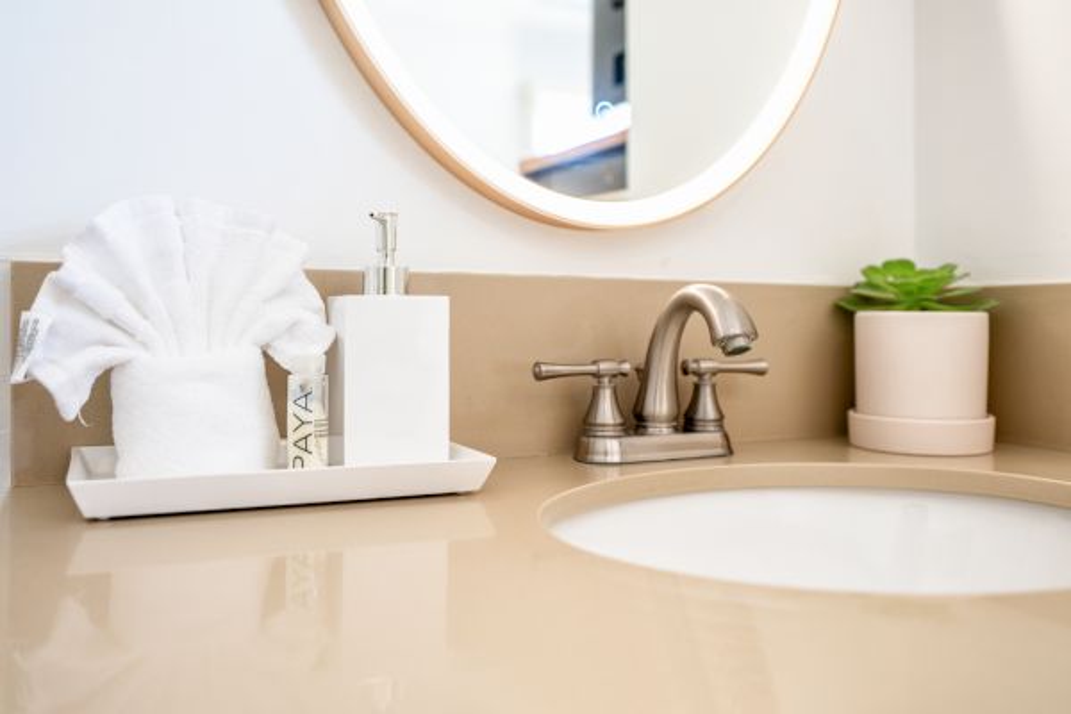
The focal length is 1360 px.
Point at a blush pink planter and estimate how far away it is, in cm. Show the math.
Pixel: (921, 382)
Opposite edges: (905, 313), (938, 454)
Size in the image = √((938 − 905)² + (454 − 313)²) = 145 px
Physical size ≈ 12.8 cm
Distance = focal length × physical size / size in the image = 1360 × 12.8 / 145 = 120.1 cm
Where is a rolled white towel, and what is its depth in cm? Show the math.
Pixel: (179, 332)
Opposite edges: (150, 197), (211, 472)
Size in the image = √((211 − 150)² + (472 − 197)²) = 282 px
Physical size ≈ 20.2 cm
Distance = focal length × physical size / size in the image = 1360 × 20.2 / 282 = 97.4 cm
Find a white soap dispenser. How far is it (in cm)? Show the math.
Pixel: (390, 366)
Opposite edges: (386, 213), (393, 463)
Size in the image = √((393 − 386)² + (463 − 213)²) = 250 px
Physical size ≈ 18.4 cm
Distance = focal length × physical size / size in the image = 1360 × 18.4 / 250 = 100.1 cm
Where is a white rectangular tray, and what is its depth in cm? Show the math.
Pixel: (263, 484)
Opposite edges: (70, 491), (488, 473)
Size in the image = √((488 − 70)² + (491 − 473)²) = 418 px
Physical size ≈ 29.7 cm
Distance = focal length × physical size / size in the image = 1360 × 29.7 / 418 = 96.6 cm
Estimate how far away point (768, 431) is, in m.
1.291
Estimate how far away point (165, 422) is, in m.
0.958
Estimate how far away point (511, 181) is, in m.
1.173
